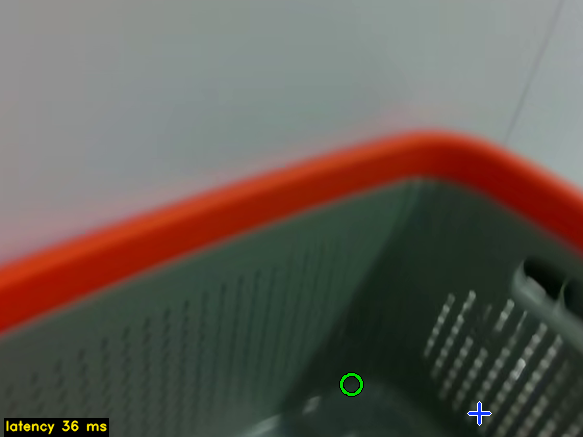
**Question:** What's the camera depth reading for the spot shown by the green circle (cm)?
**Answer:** 44.2 cm

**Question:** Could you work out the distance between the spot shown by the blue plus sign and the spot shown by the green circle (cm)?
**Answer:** 8.9 cm

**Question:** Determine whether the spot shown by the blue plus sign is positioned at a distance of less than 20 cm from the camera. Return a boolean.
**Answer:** false

